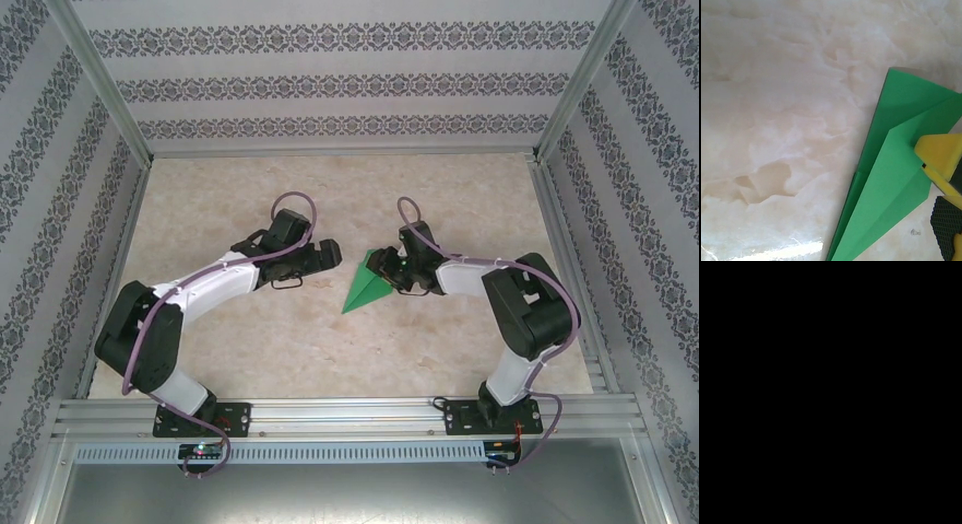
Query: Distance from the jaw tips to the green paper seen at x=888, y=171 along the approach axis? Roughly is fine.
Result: About 9 cm.
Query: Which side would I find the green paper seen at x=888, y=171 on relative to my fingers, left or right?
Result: Right.
